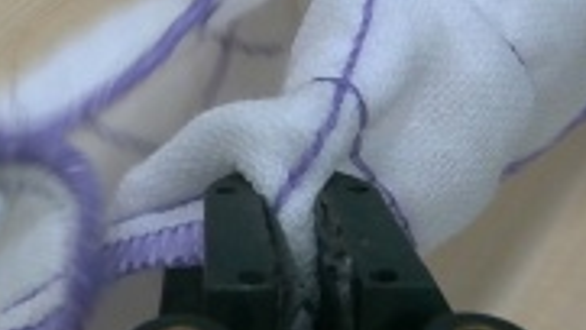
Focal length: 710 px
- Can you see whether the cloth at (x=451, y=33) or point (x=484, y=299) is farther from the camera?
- point (x=484, y=299)
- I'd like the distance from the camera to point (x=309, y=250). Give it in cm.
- approx. 9.7 cm
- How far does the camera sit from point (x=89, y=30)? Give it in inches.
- approx. 8.3 in
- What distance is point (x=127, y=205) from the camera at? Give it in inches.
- approx. 4.9 in
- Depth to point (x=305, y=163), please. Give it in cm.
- approx. 10.5 cm
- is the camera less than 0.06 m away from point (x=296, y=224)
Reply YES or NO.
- NO
